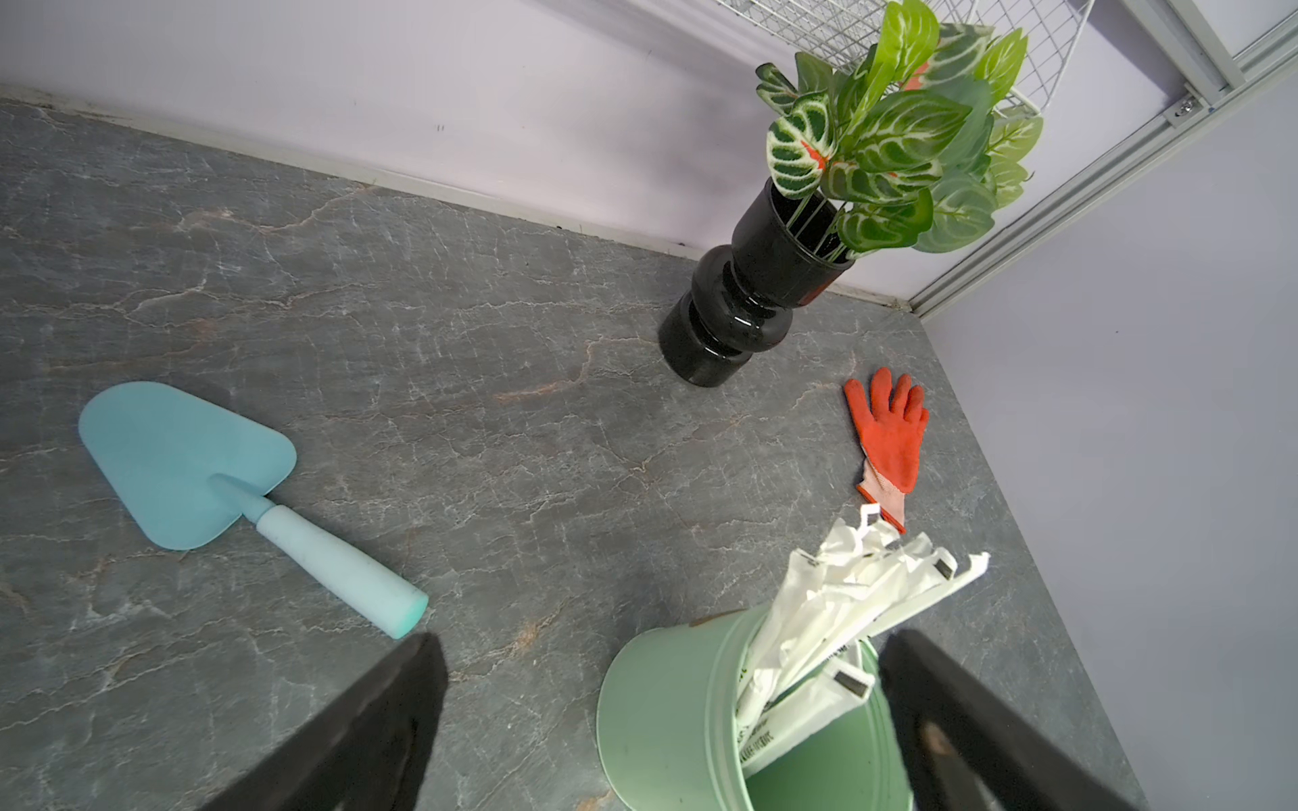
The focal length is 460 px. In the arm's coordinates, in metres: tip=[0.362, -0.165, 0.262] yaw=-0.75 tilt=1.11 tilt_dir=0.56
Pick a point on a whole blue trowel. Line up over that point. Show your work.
Whole blue trowel: pixel (188, 463)
Going straight down, the gripper lands at: (471, 697)
Error right in the image ≈ -0.177 m
Error up in the image ≈ 0.103 m
Image right, in the arm's axes = (cos(yaw), sin(yaw)) = (cos(-0.75), sin(-0.75)) = (0.732, -0.682)
Image up, in the arm's axes = (-sin(yaw), cos(yaw)) = (0.682, 0.732)
Move = error right × image right + error up × image up = -0.177 × (0.732, -0.682) + 0.103 × (0.682, 0.732) = (-0.059, 0.196) m
Target = tip + move = (0.362, -0.165) + (-0.059, 0.196) = (0.303, 0.031) m
Length of the move = √((-0.059)² + 0.196²) = 0.205 m
Lined up before moving (within 0.02 m)? 0.205 ≥ 0.02, so no
